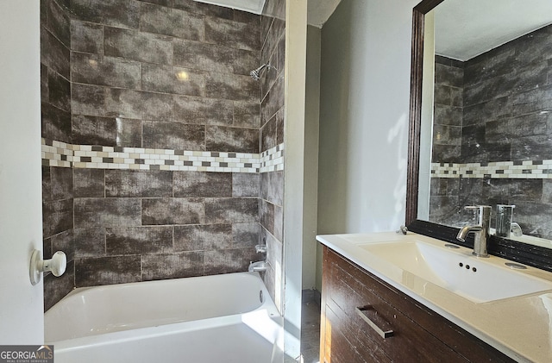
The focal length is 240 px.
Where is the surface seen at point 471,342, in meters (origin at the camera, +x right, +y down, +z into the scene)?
(0.40, 0.33, 0.49)

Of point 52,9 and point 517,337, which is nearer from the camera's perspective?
point 517,337

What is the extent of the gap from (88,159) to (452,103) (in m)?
2.44

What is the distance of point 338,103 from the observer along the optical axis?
208 centimetres

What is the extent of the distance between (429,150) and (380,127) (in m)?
0.40

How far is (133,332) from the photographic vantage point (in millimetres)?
1297

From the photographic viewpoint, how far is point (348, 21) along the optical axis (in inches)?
75.6

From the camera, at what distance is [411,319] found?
64cm

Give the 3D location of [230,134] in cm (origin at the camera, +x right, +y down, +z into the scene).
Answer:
(-41, -43, 220)

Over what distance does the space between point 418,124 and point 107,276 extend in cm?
248

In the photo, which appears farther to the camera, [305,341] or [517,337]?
[305,341]

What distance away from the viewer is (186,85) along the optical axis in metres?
2.07

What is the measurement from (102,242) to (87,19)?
5.77ft

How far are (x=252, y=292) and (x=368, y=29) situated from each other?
2.23m

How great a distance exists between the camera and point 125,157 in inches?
77.5

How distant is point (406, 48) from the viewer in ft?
4.37

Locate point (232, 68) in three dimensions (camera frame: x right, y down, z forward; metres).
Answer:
(-0.39, -1.02, 2.18)

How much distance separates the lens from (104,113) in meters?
1.93

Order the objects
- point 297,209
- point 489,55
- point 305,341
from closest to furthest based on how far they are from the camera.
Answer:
point 489,55
point 297,209
point 305,341

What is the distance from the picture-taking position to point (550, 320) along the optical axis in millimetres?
493

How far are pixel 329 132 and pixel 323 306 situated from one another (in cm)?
153

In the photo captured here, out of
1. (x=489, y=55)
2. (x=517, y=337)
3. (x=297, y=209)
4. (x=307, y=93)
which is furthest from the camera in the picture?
(x=307, y=93)

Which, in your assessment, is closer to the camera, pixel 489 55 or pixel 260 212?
pixel 489 55
